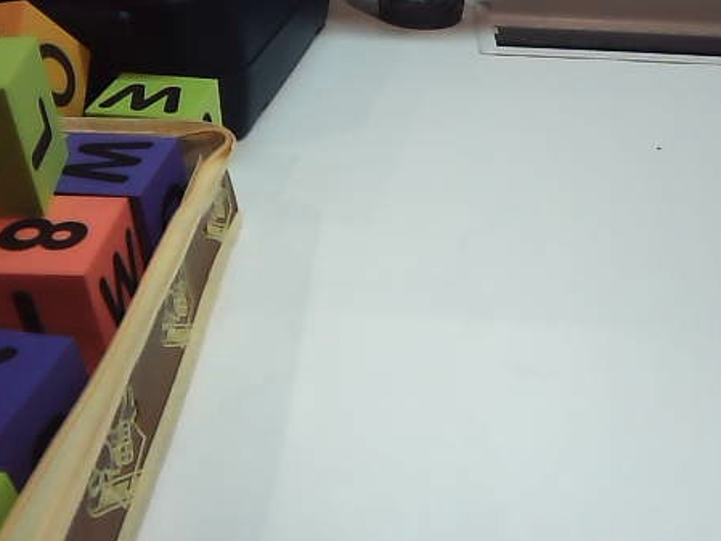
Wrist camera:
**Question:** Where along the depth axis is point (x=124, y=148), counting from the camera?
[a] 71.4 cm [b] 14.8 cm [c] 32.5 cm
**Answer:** [c] 32.5 cm

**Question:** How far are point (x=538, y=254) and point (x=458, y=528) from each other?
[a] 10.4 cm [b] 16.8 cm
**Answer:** [b] 16.8 cm

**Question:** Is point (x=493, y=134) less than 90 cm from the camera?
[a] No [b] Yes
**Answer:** [b] Yes

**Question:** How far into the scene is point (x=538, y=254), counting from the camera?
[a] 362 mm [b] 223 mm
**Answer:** [a] 362 mm

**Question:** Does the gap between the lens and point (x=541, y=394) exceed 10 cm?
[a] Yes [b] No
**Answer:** [a] Yes

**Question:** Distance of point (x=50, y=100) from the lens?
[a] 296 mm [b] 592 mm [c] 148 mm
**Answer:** [a] 296 mm

